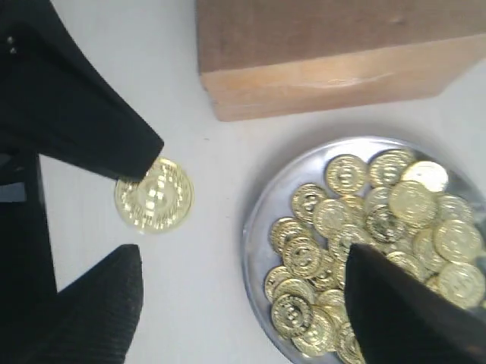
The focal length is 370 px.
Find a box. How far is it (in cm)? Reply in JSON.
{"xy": [277, 57], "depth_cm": 24.0}
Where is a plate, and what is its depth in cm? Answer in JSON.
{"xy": [304, 170], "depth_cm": 32.4}
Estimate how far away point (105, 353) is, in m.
0.10
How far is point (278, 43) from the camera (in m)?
0.24
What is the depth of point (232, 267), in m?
0.33
